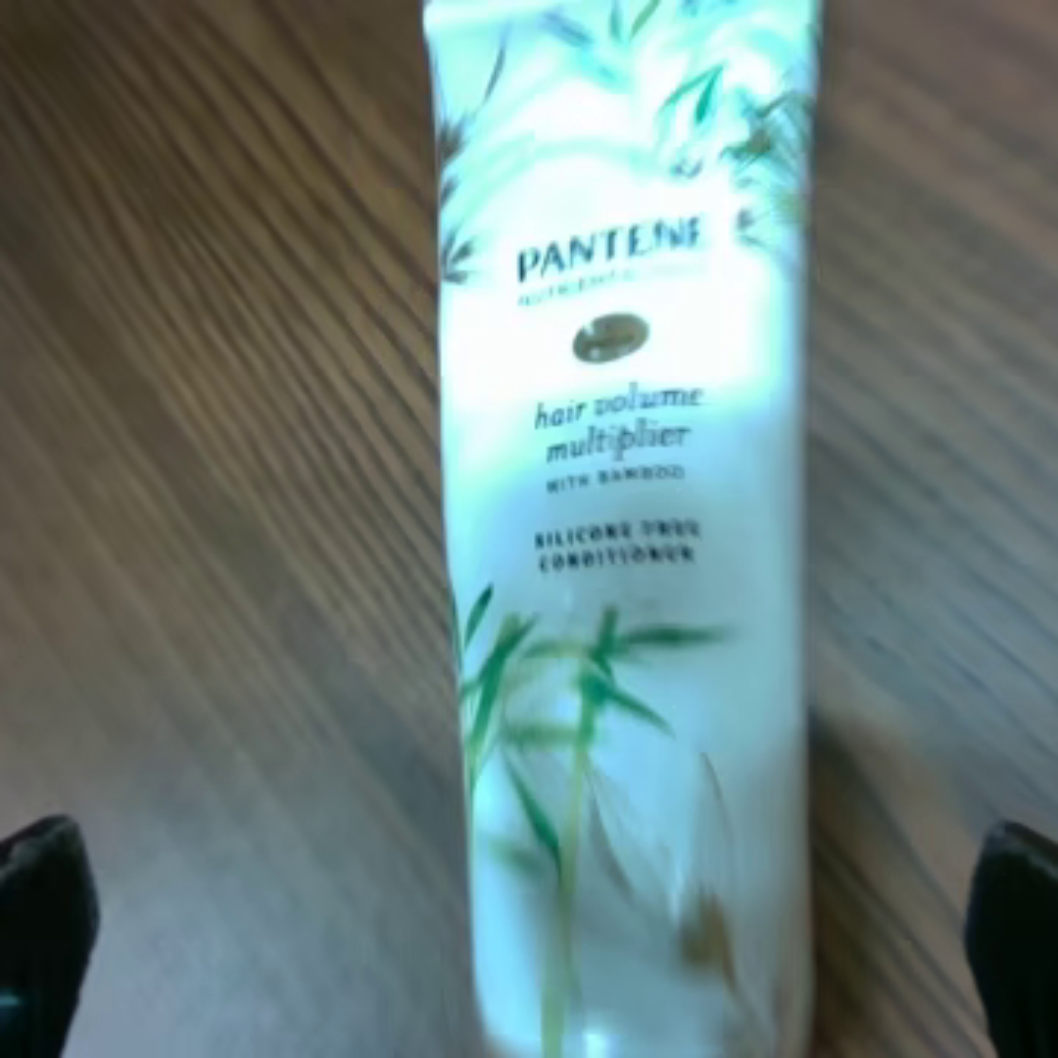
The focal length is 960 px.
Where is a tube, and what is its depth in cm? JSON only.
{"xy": [624, 104], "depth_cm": 15.9}
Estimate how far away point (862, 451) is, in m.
0.17
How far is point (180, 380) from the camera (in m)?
0.20
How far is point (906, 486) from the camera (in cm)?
16.8
